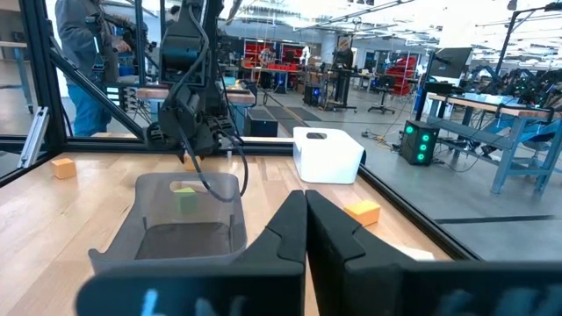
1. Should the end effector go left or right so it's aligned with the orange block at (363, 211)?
right
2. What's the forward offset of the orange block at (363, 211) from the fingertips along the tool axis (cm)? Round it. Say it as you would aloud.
thirty-two centimetres
